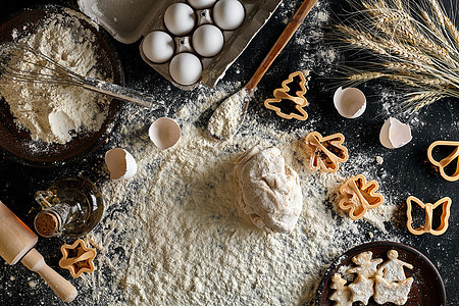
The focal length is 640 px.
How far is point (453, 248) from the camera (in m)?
0.915
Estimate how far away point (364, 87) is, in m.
0.914
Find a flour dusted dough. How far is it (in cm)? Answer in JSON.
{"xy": [268, 190], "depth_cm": 85.0}
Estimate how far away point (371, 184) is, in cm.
88.7
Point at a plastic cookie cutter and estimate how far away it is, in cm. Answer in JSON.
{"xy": [290, 98], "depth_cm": 89.3}
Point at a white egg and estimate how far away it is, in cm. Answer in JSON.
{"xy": [186, 68], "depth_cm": 84.9}
